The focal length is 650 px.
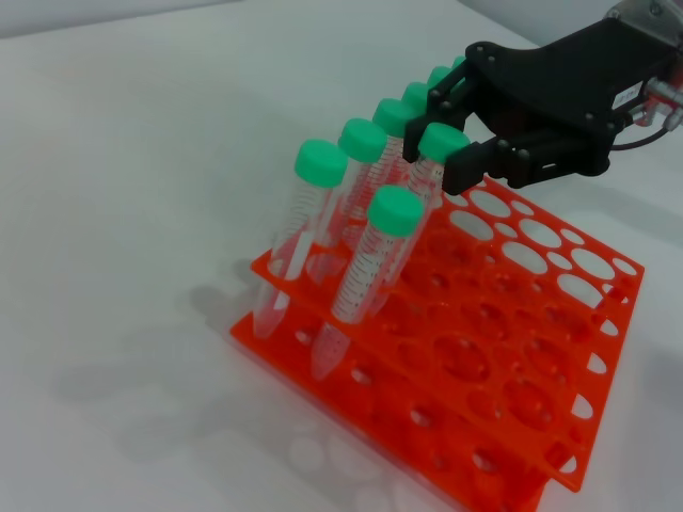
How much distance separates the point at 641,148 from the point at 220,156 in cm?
51.3

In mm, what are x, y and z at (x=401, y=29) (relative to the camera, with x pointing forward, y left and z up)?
(781, -81, 275)

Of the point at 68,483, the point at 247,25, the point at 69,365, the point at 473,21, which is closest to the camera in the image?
the point at 68,483

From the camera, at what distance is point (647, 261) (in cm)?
54.6

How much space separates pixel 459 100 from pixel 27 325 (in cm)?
23.2

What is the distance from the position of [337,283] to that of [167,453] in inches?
4.21

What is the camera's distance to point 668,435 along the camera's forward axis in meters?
0.392

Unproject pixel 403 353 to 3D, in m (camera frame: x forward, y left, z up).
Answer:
(0.298, -0.032, -0.043)

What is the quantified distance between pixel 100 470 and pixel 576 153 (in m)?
0.249

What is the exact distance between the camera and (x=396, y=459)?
1.030ft

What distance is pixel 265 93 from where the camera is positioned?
1.797 ft

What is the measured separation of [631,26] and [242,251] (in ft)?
0.807

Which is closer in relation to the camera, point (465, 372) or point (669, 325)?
point (465, 372)

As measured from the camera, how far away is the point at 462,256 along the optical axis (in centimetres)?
37.9

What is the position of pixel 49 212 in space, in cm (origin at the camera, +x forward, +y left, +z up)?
(36.2, 15.7, 2.6)

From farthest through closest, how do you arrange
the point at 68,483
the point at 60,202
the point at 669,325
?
1. the point at 669,325
2. the point at 60,202
3. the point at 68,483

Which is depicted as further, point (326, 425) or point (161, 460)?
point (326, 425)

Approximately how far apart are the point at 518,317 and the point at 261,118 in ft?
0.871

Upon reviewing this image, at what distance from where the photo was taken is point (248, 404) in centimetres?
31.0

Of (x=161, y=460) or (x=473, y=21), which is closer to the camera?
(x=161, y=460)

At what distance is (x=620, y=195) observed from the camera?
2.063ft

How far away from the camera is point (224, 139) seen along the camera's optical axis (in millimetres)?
475

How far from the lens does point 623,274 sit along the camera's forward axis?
1.366ft
